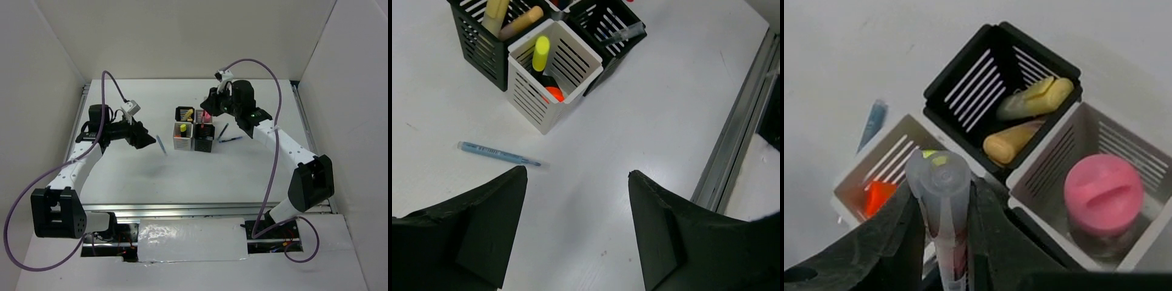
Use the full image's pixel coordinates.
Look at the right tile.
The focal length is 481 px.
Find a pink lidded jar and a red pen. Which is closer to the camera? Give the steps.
Pink lidded jar: pixel (1103, 192), depth ≈ 24.7 cm
Red pen: pixel (953, 246), depth ≈ 14.2 cm
Depths: 14.2 < 24.7
Closer: red pen
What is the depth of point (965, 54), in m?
0.328
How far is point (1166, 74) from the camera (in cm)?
39.7
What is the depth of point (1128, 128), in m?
0.284
